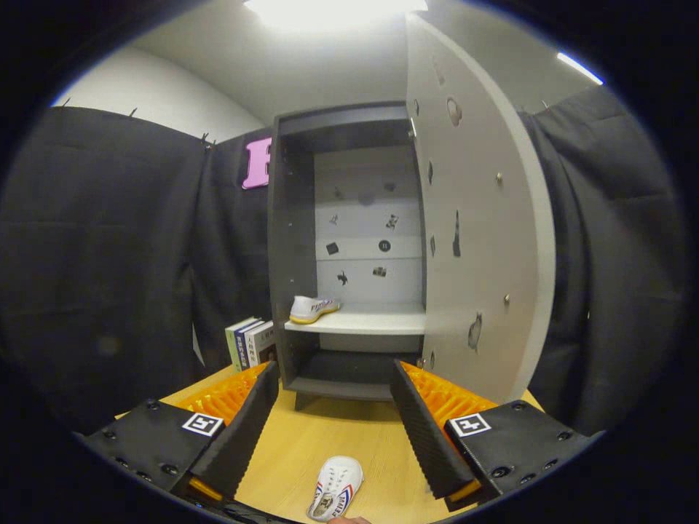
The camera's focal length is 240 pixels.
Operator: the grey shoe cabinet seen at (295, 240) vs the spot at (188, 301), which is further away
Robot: the spot at (188, 301)
